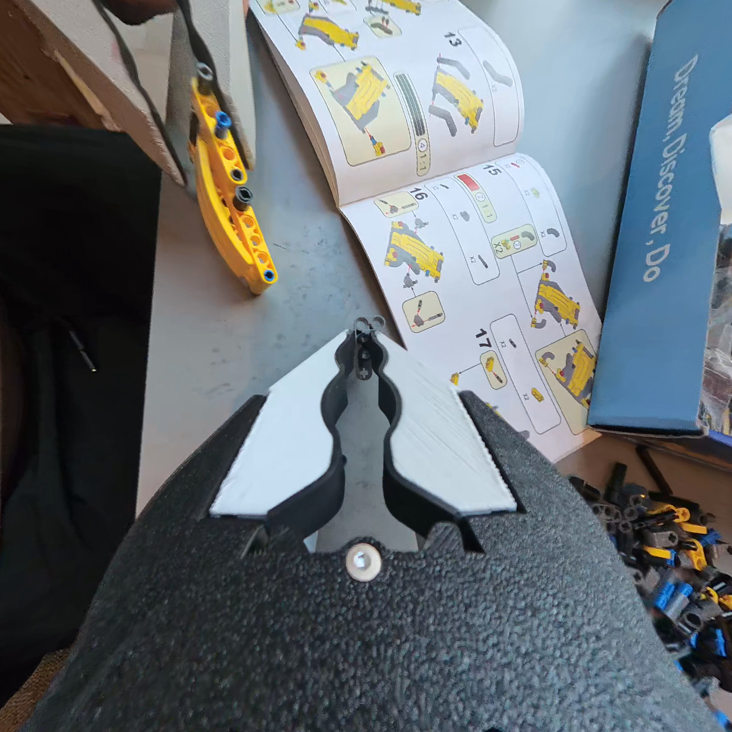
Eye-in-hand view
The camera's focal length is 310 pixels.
[INFO] closer to camera (point <565, 258> vs point <153, 453>): point <153, 453>
[INFO] point <661, 453> → point <252, 176> length: 294 mm
[INFO] distance from camera to point <633, 512>: 175 mm
